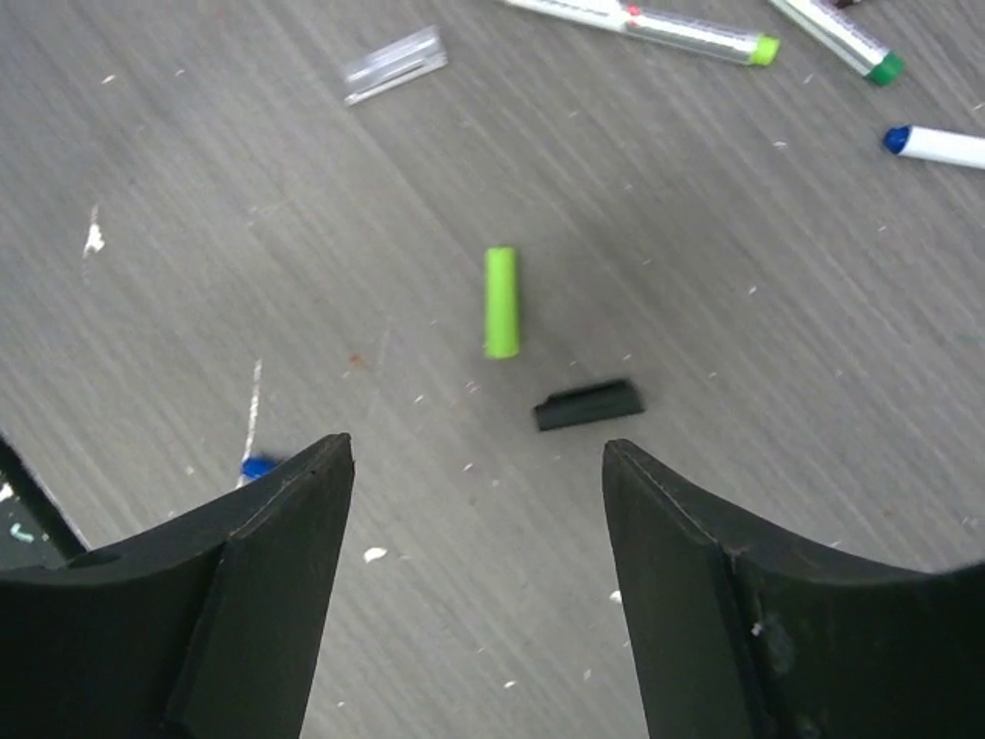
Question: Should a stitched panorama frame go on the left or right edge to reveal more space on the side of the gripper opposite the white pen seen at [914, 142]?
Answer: left

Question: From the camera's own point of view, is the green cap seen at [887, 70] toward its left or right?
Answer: right

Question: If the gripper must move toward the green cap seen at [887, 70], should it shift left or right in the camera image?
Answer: right

